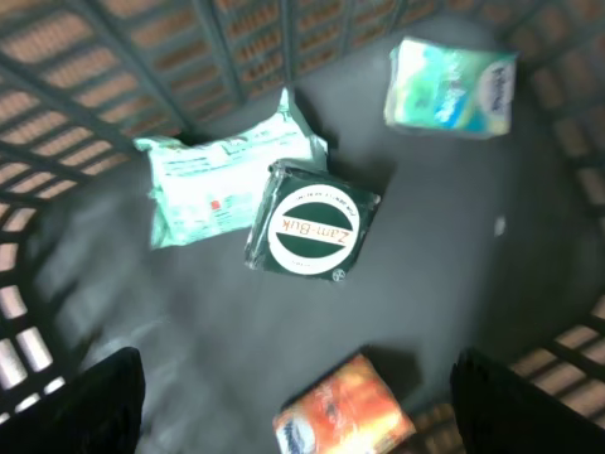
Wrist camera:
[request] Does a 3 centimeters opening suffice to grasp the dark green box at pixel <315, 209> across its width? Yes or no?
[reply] No
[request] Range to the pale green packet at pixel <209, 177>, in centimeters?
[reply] 23.3 centimeters
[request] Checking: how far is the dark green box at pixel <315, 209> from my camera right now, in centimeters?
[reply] 22.8 centimeters
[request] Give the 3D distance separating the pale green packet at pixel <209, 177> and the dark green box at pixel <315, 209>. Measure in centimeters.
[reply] 6.3 centimeters
